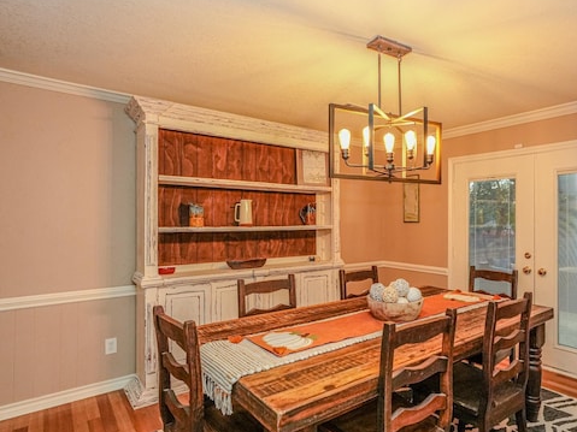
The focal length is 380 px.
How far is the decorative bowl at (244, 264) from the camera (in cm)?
346.5
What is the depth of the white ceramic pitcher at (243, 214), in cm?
355.1
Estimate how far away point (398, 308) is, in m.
2.213
